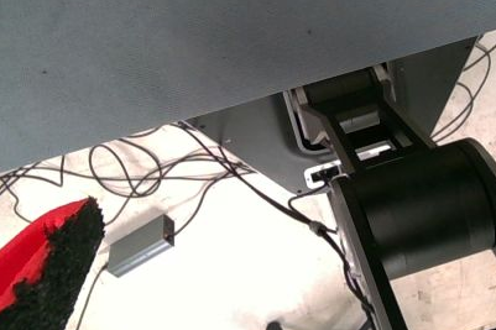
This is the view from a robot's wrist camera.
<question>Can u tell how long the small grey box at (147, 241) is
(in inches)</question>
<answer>9.0 inches</answer>
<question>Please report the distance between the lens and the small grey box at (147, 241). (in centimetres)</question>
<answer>137.9 centimetres</answer>
